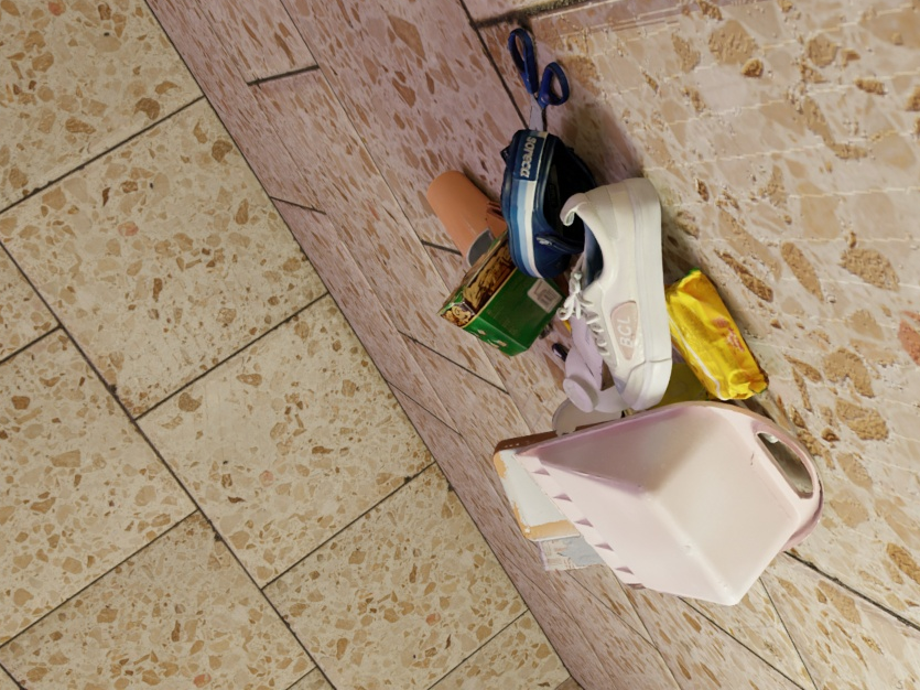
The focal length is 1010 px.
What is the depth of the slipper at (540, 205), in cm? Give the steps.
Opposite edges: (549, 133), (545, 279)
Real size across the line of sight ≈ 14.4 cm
Size in the image = √((549 - 545)² + (279 - 133)²) = 146 px
Distance from the camera = focal length × real size / size in the image = 1010 × 14.4 / 146 = 99.6 cm
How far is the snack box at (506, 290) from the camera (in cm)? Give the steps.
Opposite edges: (505, 234), (443, 318)
Real size across the line of sight ≈ 11.9 cm
Size in the image = √((505 - 443)² + (318 - 234)²) = 104 px
Distance from the camera = focal length × real size / size in the image = 1010 × 11.9 / 104 = 115.6 cm
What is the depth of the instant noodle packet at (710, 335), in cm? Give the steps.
Opposite edges: (675, 281), (743, 400)
Real size across the line of sight ≈ 12.6 cm
Size in the image = √((743 - 675)² + (400 - 281)²) = 137 px
Distance from the camera = focal length × real size / size in the image = 1010 × 12.6 / 137 = 92.9 cm
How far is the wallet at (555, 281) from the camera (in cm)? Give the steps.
Opposite edges: (485, 205), (568, 283)
Real size across the line of sight ≈ 13.4 cm
Size in the image = √((568 - 485)² + (283 - 205)²) = 114 px
Distance from the camera = focal length × real size / size in the image = 1010 × 13.4 / 114 = 118.7 cm
